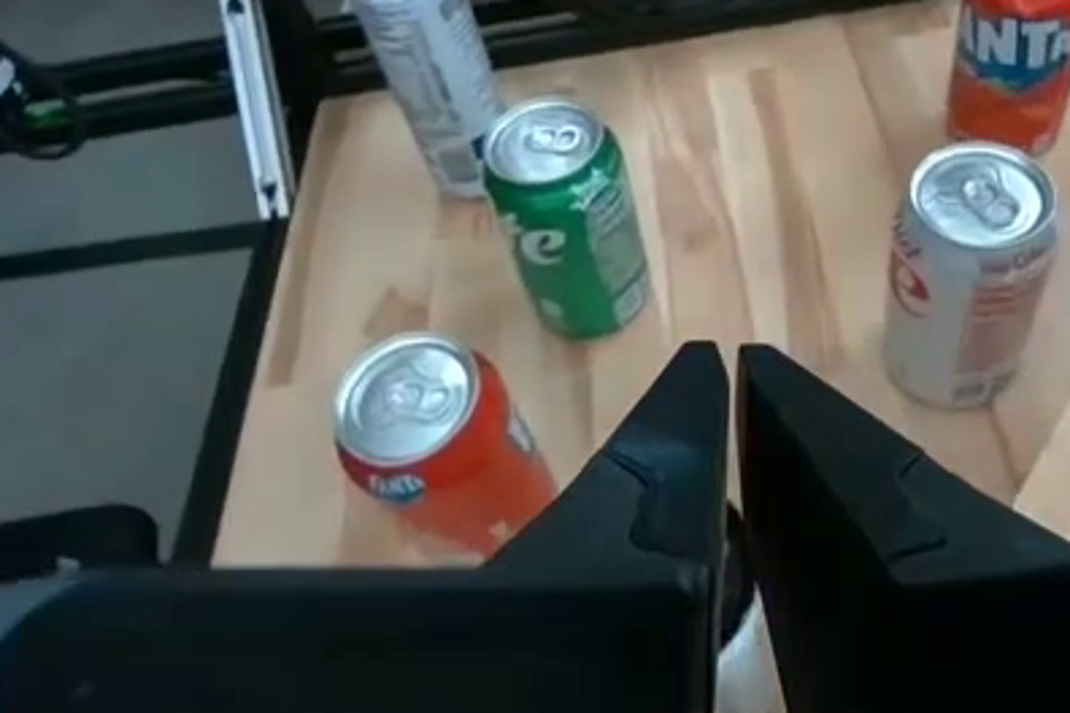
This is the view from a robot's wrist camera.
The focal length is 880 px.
Q: Imagine arms parked at each side of the frame. Which arm, left or right, would need to stretch less to reach the Diet Coke can at <976, 220>?
A: right
Q: Two claims: the green can at <549, 149> is to the left of the Diet Coke can at <976, 220>, or the green can at <549, 149> is to the right of the Diet Coke can at <976, 220>, from the camera's view. Which direction appears in the true claim: right or left?
A: left
